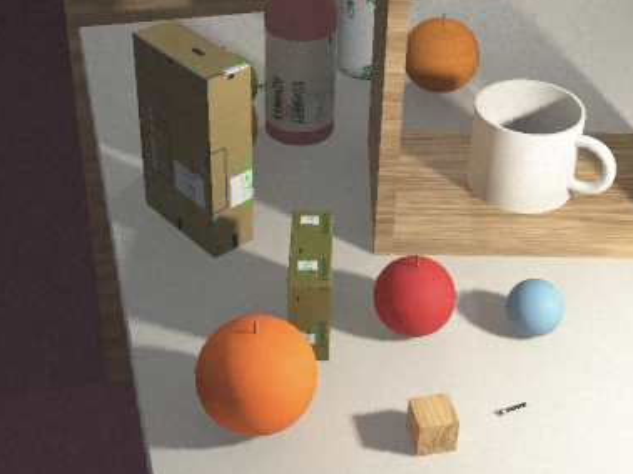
Prompt: What depth would a depth sensor at the camera report for the box at (311,277) in meters?
Response: approx. 0.784 m

Prompt: Tell me if the mug at (530,159) is nearer to the camera than 2 m. Return a boolean.
Response: true

Prompt: Is the ball at (535,307) less than 1.2 m away from where the picture was taken? Return a boolean.
Response: true

Prompt: Where along the depth axis is the bottle at (299,50), counting from the camera in meters?
Response: approx. 0.983 m

